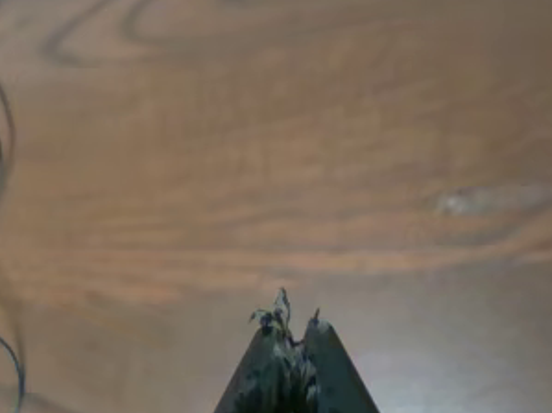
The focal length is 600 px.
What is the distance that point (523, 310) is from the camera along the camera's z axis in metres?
0.393

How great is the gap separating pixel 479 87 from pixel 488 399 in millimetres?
209

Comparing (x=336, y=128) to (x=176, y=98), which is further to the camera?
(x=176, y=98)

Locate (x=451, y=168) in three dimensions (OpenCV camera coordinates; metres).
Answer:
(0.123, -0.027, 0.418)

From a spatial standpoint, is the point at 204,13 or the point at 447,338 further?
the point at 204,13

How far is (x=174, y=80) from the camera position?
1.685ft

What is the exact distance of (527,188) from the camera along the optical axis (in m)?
0.397

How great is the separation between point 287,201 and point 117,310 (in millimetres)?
177

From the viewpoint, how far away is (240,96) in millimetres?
487

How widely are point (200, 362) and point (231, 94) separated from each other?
21.5 centimetres

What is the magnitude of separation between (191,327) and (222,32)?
9.65 inches

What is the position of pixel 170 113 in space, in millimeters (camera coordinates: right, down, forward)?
(-90, -81, 512)

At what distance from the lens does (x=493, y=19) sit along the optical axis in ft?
1.361

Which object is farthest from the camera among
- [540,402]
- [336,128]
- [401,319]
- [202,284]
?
[202,284]

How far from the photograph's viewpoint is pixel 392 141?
0.436 m

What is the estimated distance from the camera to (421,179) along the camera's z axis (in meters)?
0.425

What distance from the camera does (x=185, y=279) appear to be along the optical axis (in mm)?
491

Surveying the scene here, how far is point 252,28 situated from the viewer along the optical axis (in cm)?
48.9

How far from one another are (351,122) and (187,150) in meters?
0.142

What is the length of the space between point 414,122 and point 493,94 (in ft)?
0.188

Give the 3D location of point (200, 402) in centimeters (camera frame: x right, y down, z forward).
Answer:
(-5.8, 15.1, 47.6)

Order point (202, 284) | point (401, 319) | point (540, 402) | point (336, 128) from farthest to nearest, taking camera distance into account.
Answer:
1. point (202, 284)
2. point (336, 128)
3. point (401, 319)
4. point (540, 402)
